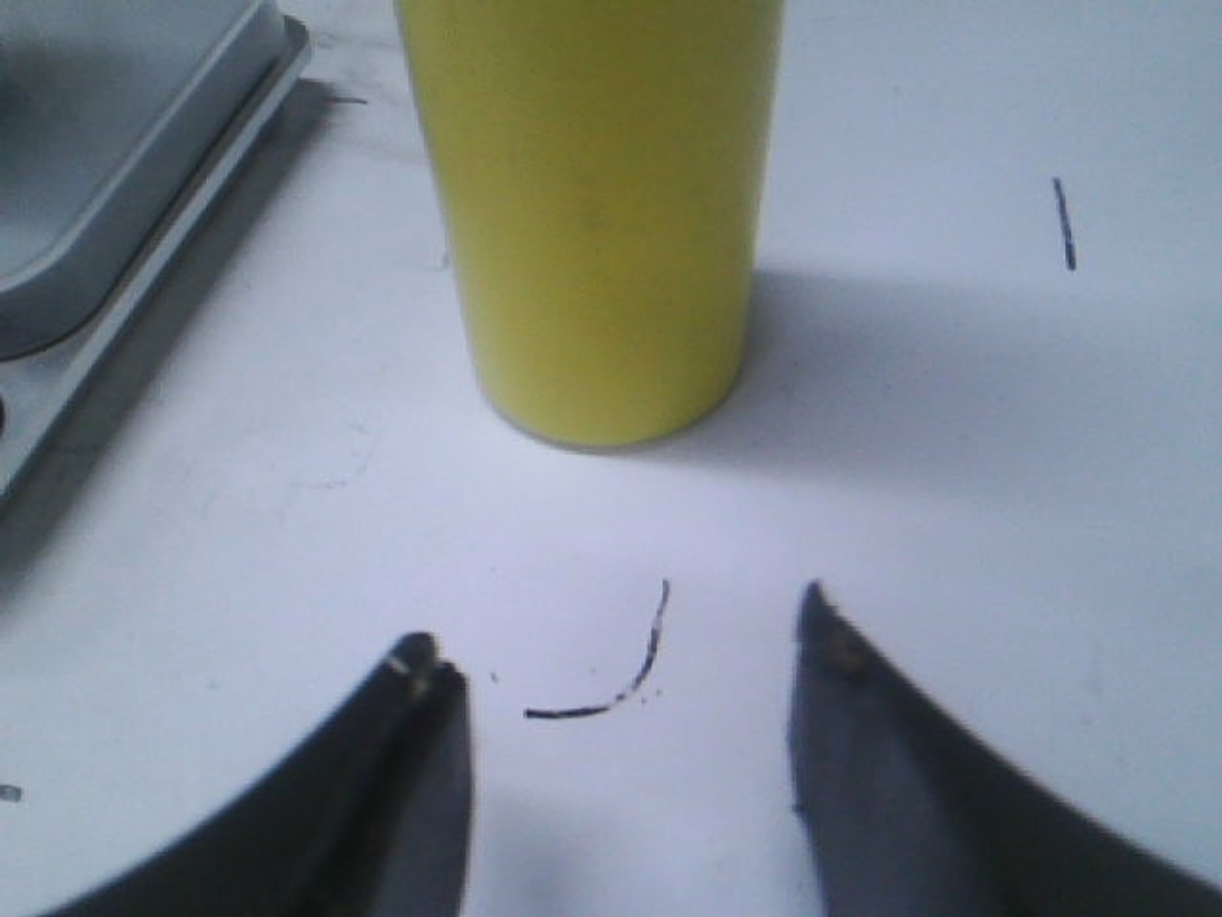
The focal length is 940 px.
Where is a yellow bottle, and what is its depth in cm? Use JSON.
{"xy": [596, 128], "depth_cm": 14.3}
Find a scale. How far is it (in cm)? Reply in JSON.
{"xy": [134, 100], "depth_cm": 22.6}
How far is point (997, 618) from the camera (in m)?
0.171
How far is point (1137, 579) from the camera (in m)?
0.176
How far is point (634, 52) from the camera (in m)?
0.134
